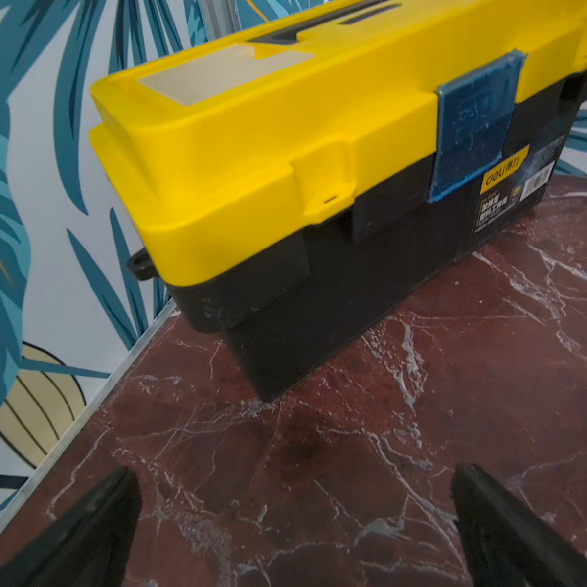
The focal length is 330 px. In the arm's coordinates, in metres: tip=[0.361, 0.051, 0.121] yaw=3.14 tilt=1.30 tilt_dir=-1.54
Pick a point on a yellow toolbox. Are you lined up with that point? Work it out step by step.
Yellow toolbox: pixel (319, 153)
Going straight down, the gripper lands at: (321, 563)
Error right in the picture: about 0.017 m
Error up in the picture: about 0.104 m
Picture right, in the arm's axes = (cos(yaw), sin(yaw)) = (cos(3.14), sin(3.14)) = (-1.000, 0.002)
Picture up, in the arm's axes = (-sin(yaw), cos(yaw)) = (-0.002, -1.000)
Move = error right * picture right + error up * picture up = 0.017 * (-1.000, 0.002) + 0.104 * (-0.002, -1.000) = (-0.017, -0.104) m
Goal = tip + move = (0.361, 0.051) + (-0.017, -0.104) = (0.344, -0.053) m
Distance to move = sqrt((-0.017)^2 + (-0.104)^2) = 0.105 m
Lined up (within 0.02 m)? 0.105 >= 0.02, so no
